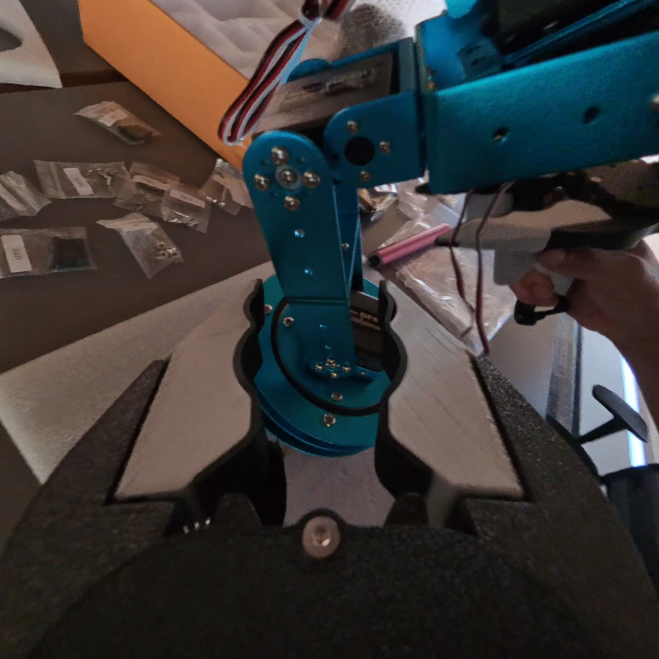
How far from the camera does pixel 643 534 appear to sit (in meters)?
1.120

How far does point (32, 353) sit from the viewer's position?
0.200 m

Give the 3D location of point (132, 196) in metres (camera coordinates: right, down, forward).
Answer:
(-0.168, -0.114, 0.284)

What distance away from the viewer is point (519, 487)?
64mm

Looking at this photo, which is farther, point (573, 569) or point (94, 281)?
point (94, 281)

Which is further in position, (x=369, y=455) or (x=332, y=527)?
(x=369, y=455)

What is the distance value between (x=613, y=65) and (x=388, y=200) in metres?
0.390

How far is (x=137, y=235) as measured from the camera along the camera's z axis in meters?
0.261

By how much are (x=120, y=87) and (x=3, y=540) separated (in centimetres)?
40.4

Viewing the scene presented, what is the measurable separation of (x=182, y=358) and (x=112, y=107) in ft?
1.194

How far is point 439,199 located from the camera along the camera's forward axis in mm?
532

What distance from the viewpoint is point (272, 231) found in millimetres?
109

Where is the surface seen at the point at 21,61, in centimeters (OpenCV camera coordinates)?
(-27.0, -23.5, 28.5)

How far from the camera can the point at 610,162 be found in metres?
0.081

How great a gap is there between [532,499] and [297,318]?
0.335 ft

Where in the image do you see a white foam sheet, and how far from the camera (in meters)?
(65, 393), 0.196 meters

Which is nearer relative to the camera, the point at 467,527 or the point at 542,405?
the point at 467,527

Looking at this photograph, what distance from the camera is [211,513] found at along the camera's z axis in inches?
2.67
